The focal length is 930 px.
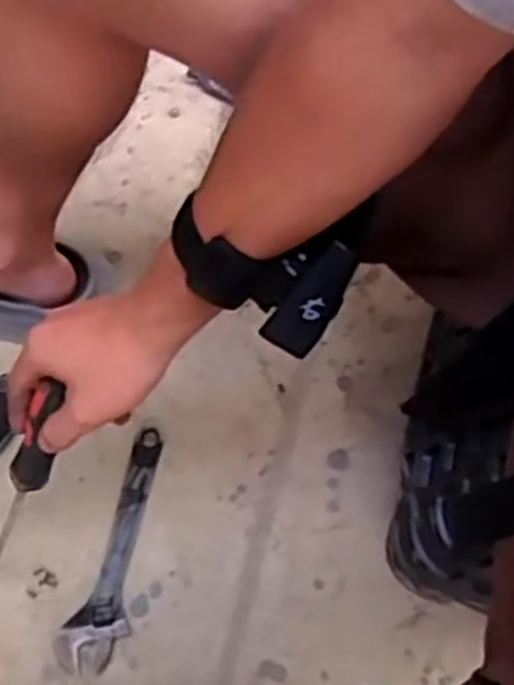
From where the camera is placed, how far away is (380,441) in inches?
30.18

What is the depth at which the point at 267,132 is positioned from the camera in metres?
0.41

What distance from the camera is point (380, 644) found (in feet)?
2.34

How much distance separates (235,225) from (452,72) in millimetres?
127

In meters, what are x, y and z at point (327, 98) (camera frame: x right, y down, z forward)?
(0.029, -0.102, 0.389)

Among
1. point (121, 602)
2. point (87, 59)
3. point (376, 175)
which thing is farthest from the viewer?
point (121, 602)

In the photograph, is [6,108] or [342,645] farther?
[342,645]

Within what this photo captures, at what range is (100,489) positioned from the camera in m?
0.74

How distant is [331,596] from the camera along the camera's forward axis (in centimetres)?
72.3

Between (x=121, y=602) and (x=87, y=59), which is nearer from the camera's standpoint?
(x=87, y=59)

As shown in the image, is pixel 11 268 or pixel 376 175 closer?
pixel 376 175

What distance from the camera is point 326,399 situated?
0.77 metres

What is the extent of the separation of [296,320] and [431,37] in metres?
0.18

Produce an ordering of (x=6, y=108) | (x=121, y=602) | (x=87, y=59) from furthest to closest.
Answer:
(x=121, y=602), (x=6, y=108), (x=87, y=59)

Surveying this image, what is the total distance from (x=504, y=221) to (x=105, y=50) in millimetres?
227

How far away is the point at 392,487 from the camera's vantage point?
75.4 centimetres

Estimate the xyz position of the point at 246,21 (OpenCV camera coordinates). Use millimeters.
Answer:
(-5, -148, 428)

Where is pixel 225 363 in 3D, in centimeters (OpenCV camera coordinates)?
(-2.7, 1.7, 77.3)

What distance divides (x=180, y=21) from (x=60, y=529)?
436 mm

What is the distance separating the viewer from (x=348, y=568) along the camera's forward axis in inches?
28.77

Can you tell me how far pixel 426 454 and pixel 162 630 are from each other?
0.24 m

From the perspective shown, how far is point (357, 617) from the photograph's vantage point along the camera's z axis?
2.356ft

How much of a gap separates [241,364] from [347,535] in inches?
6.40
